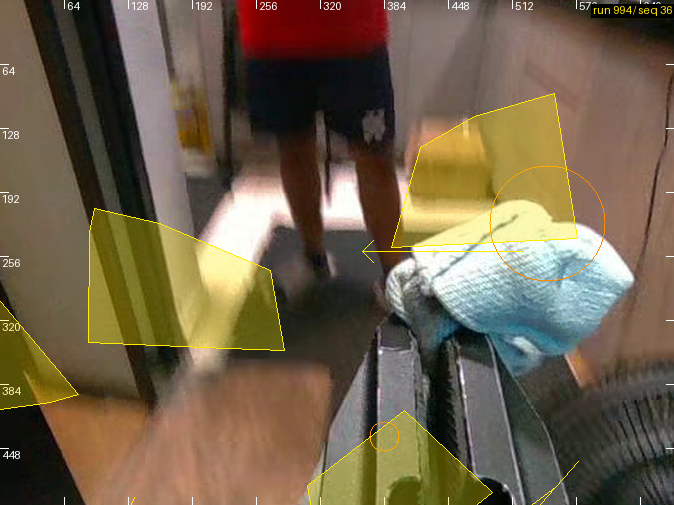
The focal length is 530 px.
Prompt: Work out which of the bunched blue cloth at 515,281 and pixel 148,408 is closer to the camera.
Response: the bunched blue cloth at 515,281

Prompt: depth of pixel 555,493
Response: 6.7cm

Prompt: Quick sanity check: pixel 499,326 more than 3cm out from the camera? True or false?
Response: true

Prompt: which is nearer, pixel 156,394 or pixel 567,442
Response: pixel 567,442

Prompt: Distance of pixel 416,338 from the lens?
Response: 8.8cm

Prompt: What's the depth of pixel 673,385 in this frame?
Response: 43.3cm

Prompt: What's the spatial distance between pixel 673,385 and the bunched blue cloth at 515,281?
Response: 44.5cm

